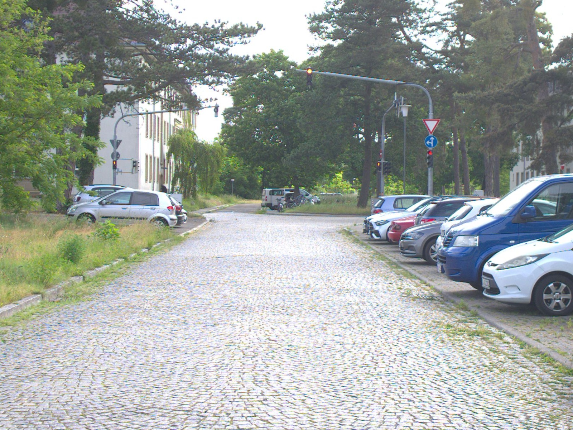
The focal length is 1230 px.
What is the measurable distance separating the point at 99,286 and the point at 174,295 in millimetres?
2521

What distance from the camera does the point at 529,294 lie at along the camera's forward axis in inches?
646

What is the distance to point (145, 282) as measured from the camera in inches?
837

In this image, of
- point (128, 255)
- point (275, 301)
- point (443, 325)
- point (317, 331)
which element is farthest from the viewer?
point (128, 255)

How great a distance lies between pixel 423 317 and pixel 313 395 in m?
7.17

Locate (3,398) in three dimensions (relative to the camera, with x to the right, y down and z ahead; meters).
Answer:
(-2.14, 1.38, 9.30)

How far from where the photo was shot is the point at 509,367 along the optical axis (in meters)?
11.8

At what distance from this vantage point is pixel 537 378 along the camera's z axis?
1138 centimetres

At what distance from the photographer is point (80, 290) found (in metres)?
19.5

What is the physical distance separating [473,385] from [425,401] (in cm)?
122

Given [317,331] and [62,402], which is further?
[317,331]

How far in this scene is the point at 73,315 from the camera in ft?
52.6

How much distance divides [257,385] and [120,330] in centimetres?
452

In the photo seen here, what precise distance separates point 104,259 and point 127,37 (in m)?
36.5

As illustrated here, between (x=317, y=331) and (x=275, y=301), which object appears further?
(x=275, y=301)

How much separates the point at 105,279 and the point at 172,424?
14487 millimetres

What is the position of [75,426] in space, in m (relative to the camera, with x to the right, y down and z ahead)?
(-1.40, 1.39, 8.13)

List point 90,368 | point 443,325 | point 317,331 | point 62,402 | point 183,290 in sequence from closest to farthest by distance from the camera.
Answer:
1. point 62,402
2. point 90,368
3. point 317,331
4. point 443,325
5. point 183,290

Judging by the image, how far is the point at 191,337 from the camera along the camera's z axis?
42.8ft

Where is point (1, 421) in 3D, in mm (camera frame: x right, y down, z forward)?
(-1929, 1388, 8314)

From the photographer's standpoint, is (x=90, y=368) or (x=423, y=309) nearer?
(x=90, y=368)

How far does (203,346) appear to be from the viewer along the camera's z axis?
40.5 feet

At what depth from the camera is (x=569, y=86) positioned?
42753 mm
